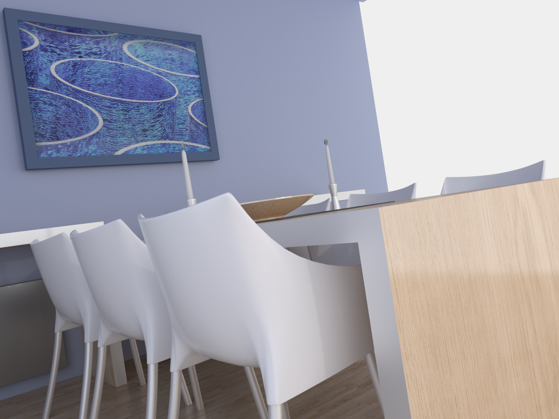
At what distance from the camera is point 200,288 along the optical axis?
103cm

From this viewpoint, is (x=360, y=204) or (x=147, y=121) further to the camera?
(x=147, y=121)

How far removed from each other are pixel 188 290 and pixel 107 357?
170 centimetres

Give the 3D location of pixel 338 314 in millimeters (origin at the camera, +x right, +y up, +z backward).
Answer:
(132, -235, -1083)

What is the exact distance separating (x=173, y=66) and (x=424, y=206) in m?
2.64

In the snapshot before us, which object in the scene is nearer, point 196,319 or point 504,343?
point 196,319

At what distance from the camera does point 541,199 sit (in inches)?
56.9

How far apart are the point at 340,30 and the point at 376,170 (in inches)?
53.3

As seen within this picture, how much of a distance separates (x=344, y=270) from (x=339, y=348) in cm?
17

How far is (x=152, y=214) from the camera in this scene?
3.16m

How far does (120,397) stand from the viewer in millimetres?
2267

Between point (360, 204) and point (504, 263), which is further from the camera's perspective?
point (360, 204)

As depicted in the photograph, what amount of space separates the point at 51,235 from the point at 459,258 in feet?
6.35

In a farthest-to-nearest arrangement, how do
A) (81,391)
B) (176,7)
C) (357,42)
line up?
(357,42), (176,7), (81,391)

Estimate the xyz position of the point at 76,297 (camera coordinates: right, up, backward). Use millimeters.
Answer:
(-786, -341, -1872)

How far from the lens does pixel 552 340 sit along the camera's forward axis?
54.7 inches

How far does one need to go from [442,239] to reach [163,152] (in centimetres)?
241

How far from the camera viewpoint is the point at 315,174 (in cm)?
412

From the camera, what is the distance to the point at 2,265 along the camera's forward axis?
259 cm

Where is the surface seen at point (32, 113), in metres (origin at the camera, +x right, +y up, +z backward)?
(-1.38, 0.54, -2.70)

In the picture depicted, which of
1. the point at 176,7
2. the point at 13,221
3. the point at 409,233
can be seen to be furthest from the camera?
the point at 176,7

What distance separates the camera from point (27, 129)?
2.67 metres

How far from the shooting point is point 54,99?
2.78m
